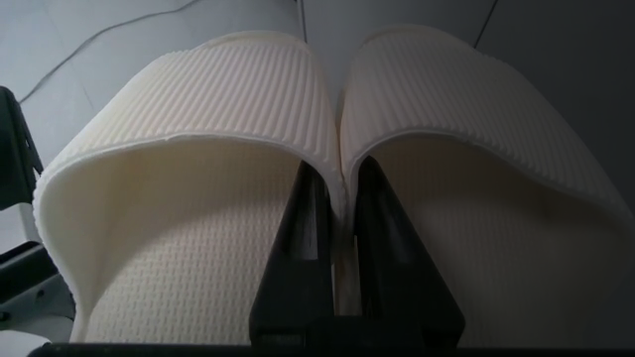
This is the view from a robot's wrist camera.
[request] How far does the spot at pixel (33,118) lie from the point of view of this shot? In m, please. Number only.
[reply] 0.822
